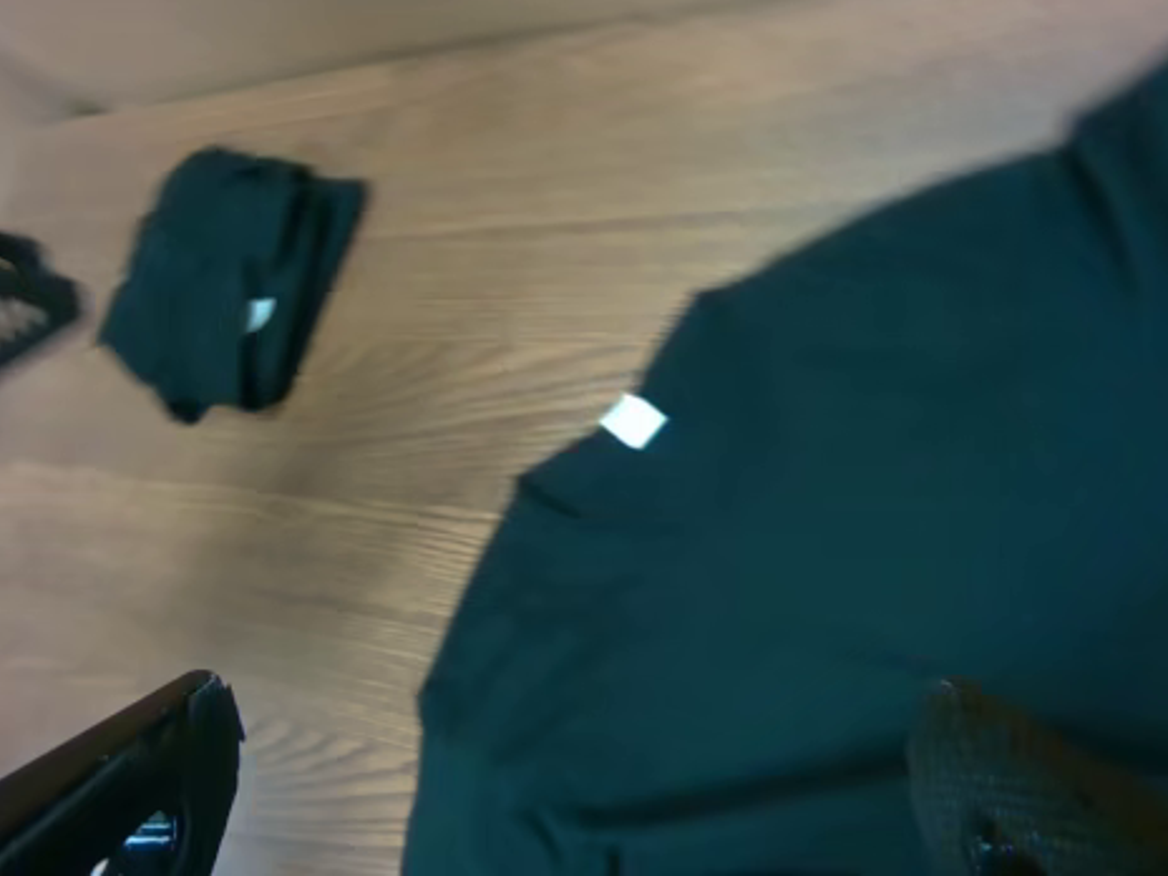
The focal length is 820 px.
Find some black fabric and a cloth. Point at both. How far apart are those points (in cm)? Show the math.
Black fabric: pixel (1000, 477), depth ≈ 43.4 cm
Cloth: pixel (245, 232), depth ≈ 65.3 cm
Difference in the image plane ≈ 52.3 cm
Depth difference = 65.3 - 43.4 = 21.9 cm
Total distance = sqrt(difference in the image plane^2 + depth difference^2) = sqrt(52.3^2 + 21.9^2) = 56.7 cm
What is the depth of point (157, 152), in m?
0.804
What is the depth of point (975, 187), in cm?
47.3
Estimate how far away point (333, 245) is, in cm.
65.3
